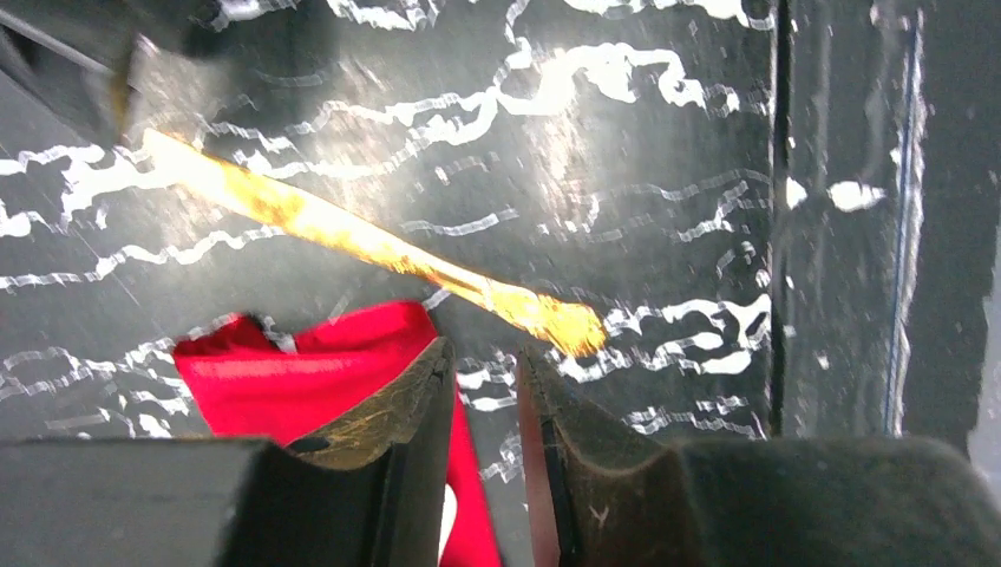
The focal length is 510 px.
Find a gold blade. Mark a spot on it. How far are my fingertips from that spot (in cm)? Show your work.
Where the fingertips would meet: at (482, 349), depth: about 14.9 cm
Gold blade: at (266, 200), depth: about 23.1 cm
Forward = object depth - fingertip depth = 23.1 - 14.9 = 8.2 cm
Right of the fingertips: about -10.0 cm
Down from the fingertips: about -5.8 cm
Distance = sqrt(forward^2 + right^2 + down^2) = sqrt(8.2^2 + (-10.0)^2 + (-5.8)^2) = 14.2 cm
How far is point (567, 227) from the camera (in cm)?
24.8
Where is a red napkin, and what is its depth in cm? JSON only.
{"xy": [269, 392], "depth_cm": 21.0}
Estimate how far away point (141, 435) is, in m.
0.247
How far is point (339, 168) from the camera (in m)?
0.231
